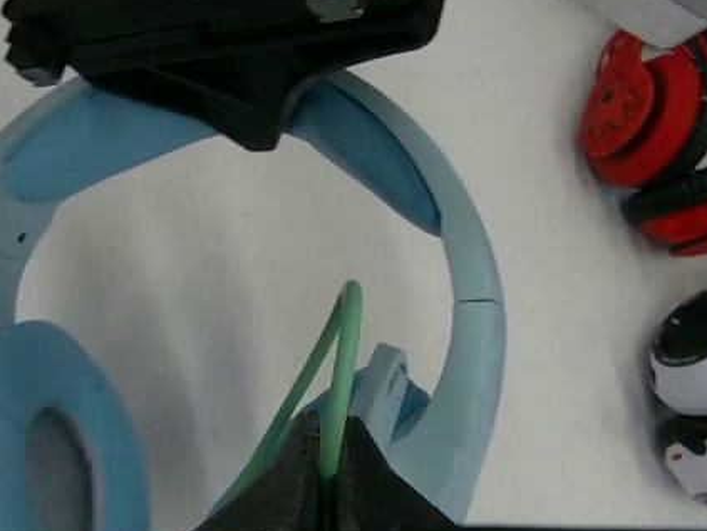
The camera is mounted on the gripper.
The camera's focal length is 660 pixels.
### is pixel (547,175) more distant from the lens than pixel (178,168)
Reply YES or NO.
YES

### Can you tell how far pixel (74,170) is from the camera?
approximately 225 mm

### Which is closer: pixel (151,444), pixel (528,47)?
pixel (151,444)

